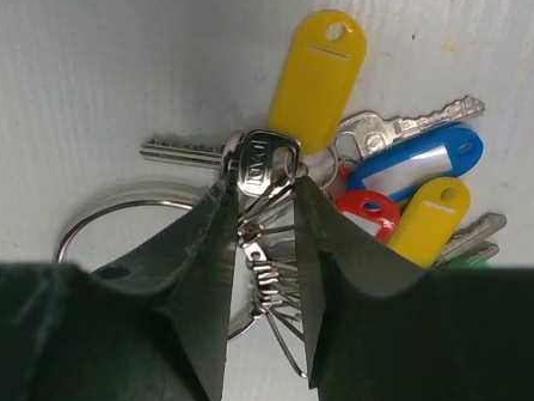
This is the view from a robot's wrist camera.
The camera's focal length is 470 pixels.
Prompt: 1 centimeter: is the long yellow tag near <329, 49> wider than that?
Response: Yes

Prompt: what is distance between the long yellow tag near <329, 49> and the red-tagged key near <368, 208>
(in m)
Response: About 0.056 meters

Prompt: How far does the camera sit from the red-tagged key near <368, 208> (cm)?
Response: About 15.8 centimeters

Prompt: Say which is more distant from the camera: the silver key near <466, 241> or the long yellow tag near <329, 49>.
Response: The silver key

